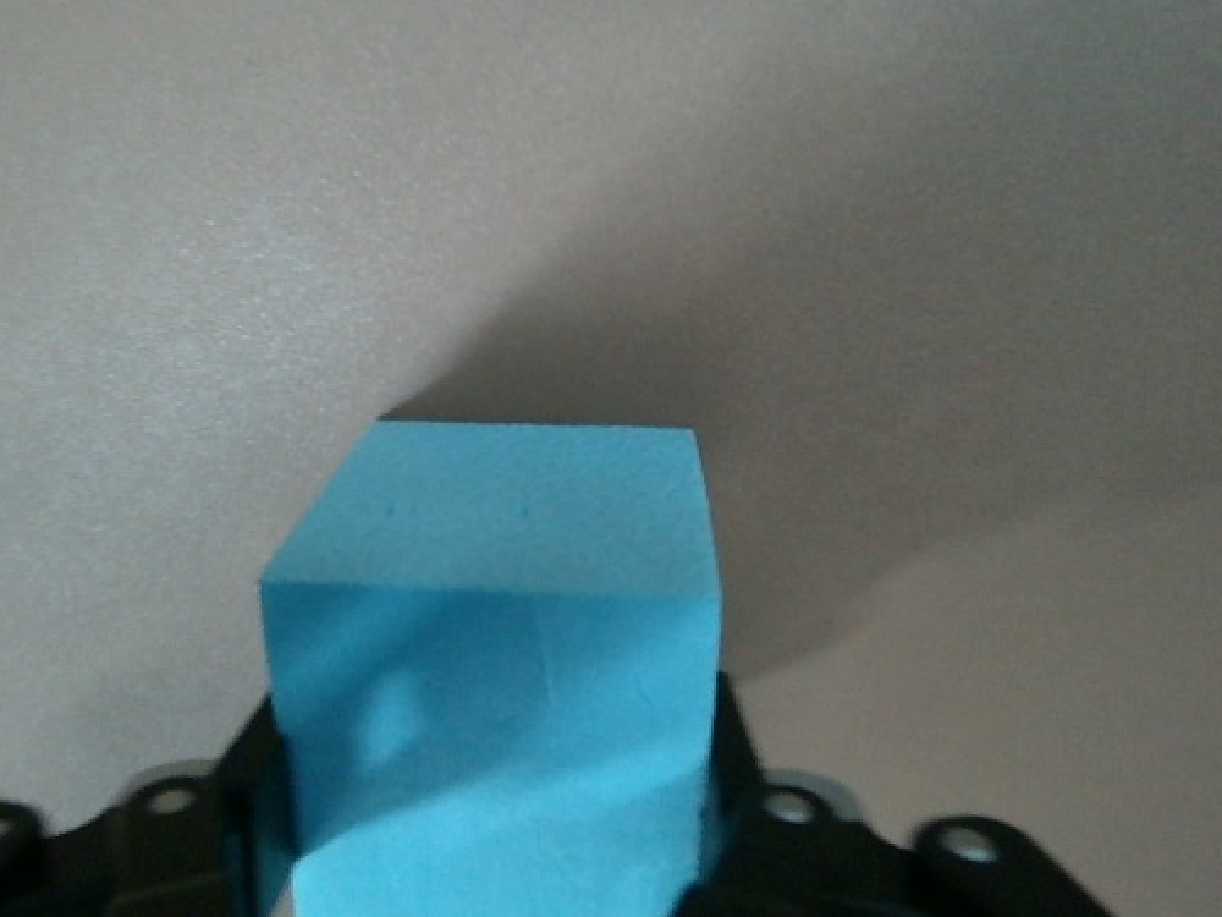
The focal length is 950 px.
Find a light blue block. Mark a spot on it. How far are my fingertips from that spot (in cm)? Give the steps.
Where the fingertips would meet: at (505, 743), depth ≈ 16.4 cm
Light blue block: at (494, 592), depth ≈ 12.1 cm
Ahead = object depth - fingertip depth = 12.1 - 16.4 = -4.3 cm
Right of the fingertips ≈ 0.1 cm
Down from the fingertips ≈ -3.6 cm
Total distance = sqrt(ahead^2 + right^2 + down^2) = sqrt((-4.3)^2 + 0.1^2 + (-3.6)^2) = 5.6 cm
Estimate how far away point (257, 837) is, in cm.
12.2
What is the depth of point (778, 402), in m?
0.168
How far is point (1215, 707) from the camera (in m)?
0.180
